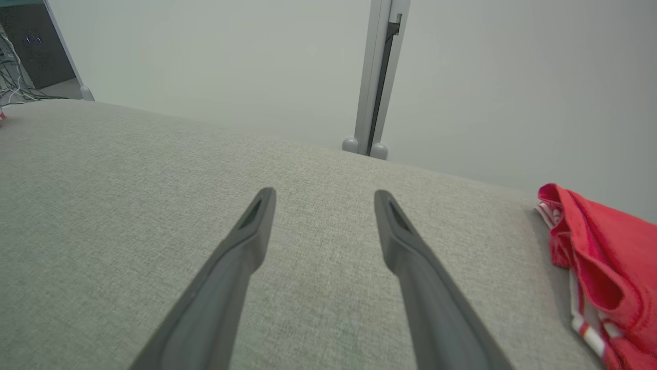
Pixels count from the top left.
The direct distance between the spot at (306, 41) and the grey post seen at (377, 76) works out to 16.3 cm.
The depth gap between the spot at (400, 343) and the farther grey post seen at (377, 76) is 37.7 cm.
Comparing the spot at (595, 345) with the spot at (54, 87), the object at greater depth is the spot at (54, 87).
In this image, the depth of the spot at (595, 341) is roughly 13.1 cm.
